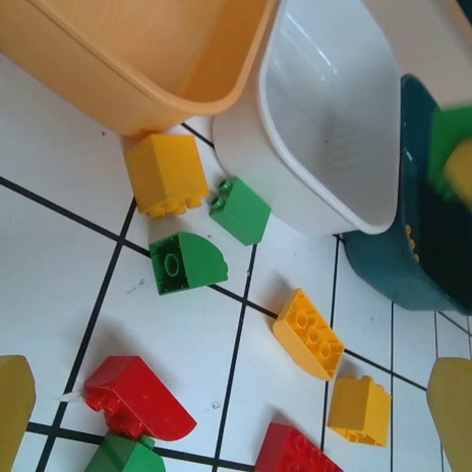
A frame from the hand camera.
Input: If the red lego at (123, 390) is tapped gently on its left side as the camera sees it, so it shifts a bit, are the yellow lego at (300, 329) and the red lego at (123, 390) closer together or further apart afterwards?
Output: closer together
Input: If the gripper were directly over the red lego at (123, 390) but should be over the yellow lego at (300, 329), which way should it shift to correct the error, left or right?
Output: right
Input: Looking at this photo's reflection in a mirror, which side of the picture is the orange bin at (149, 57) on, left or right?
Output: right
